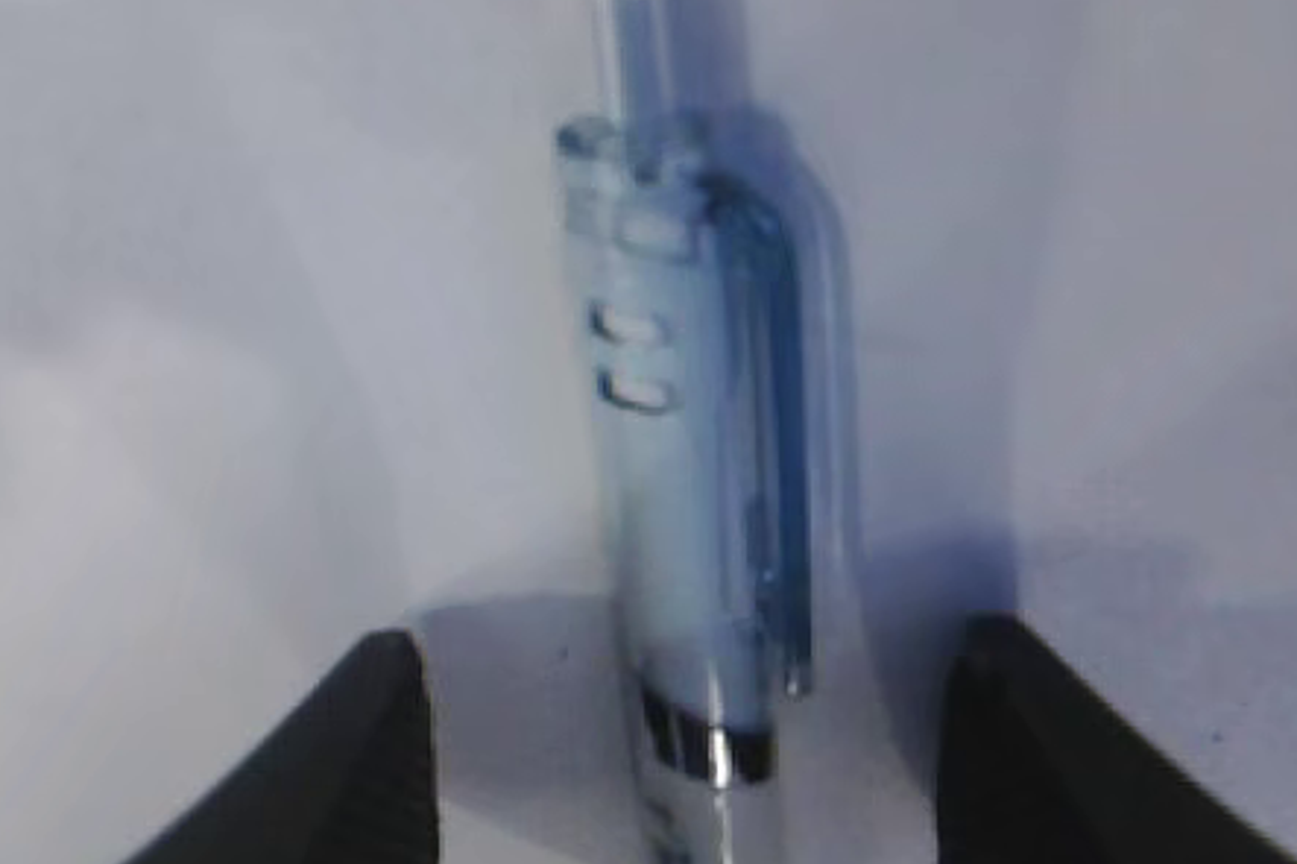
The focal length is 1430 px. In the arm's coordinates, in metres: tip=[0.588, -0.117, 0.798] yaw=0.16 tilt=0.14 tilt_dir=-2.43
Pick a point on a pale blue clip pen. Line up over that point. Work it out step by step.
Pale blue clip pen: at (701, 601)
Spot straight below the gripper: (676, 668)
Gap right in the picture ≈ 0.002 m
Gap up in the picture ≈ 0.014 m
Picture right, in the arm's axes = (cos(yaw), sin(yaw)) = (cos(0.16), sin(0.16)) = (0.987, 0.159)
Picture up, in the arm's axes = (-sin(yaw), cos(yaw)) = (-0.159, 0.987)
Move = gap right · picture right + gap up · picture up = 0.002 · (0.987, 0.159) + 0.014 · (-0.159, 0.987) = (0.000, 0.014) m
Goal = tip + move = (0.588, -0.117) + (0.000, 0.014) = (0.588, -0.103) m
Length of the move = √(0.000² + 0.014²) = 0.014 m
Lined up to begin with (within 0.02 m)? 0.014 < 0.02, so yes
